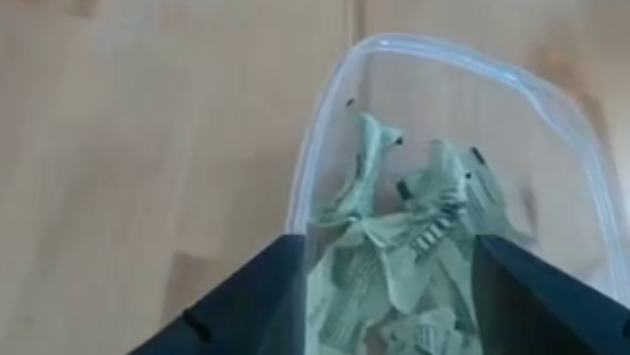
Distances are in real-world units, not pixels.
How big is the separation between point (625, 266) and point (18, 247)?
0.685ft

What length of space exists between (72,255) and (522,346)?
0.449 feet

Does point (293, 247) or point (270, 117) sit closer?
point (293, 247)

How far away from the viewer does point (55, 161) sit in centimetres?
19.4

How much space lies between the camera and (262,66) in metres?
0.236

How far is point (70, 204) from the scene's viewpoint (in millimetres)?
189

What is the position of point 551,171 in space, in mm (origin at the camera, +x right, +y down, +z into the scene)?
(96, -2, 254)

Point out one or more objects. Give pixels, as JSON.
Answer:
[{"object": "clear rounded-rectangular bin", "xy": [446, 107]}]

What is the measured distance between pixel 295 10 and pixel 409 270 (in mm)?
120

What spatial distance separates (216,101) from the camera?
0.223 m

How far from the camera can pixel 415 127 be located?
0.800ft

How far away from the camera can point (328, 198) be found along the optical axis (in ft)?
0.671

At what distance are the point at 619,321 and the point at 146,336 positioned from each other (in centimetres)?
13.5

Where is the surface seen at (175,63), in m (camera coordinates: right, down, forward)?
(-0.049, -0.041, 0.226)

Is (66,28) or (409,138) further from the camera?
(409,138)

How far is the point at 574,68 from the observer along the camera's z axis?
0.292m

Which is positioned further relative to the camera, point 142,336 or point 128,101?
point 128,101

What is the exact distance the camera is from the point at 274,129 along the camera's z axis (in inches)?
8.83
